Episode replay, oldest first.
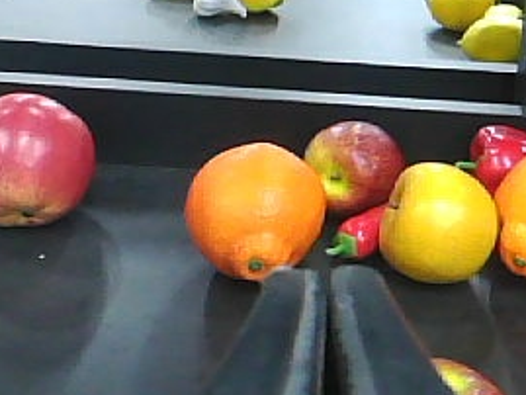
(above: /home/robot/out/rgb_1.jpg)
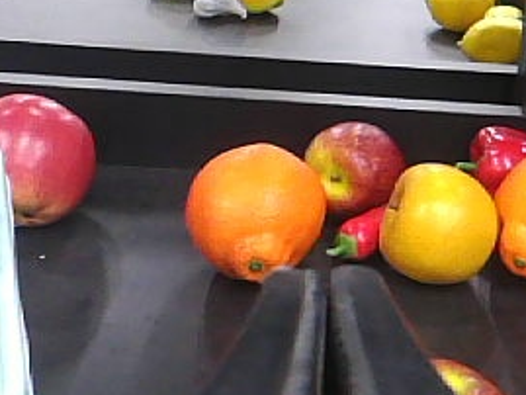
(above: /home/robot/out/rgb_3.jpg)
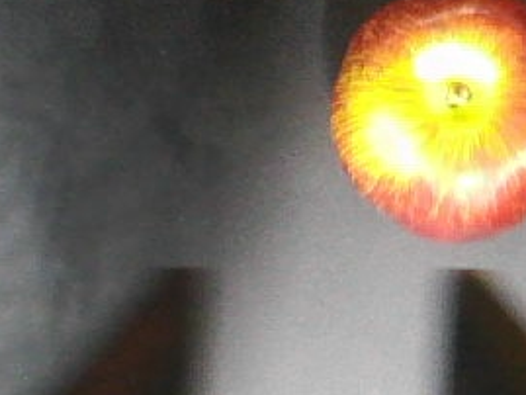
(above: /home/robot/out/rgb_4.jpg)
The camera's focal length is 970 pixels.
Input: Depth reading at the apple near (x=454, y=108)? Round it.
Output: 10 inches
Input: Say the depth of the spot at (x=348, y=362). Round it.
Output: 13 inches
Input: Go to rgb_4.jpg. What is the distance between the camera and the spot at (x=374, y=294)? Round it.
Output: 13 inches
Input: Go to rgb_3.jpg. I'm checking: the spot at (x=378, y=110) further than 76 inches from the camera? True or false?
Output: False
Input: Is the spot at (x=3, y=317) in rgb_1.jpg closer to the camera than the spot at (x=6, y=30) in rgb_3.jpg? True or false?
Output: True
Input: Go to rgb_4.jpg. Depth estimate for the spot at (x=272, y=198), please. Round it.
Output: 13 inches
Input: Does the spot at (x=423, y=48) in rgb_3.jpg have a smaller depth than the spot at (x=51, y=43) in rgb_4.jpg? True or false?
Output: False
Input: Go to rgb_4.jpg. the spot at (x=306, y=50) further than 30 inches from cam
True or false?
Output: False
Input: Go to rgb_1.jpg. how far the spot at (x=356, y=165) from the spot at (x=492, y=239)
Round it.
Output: 5 inches
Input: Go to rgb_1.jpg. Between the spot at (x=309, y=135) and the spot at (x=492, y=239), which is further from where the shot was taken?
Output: The spot at (x=309, y=135)
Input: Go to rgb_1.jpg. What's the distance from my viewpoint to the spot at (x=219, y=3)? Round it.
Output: 48 inches
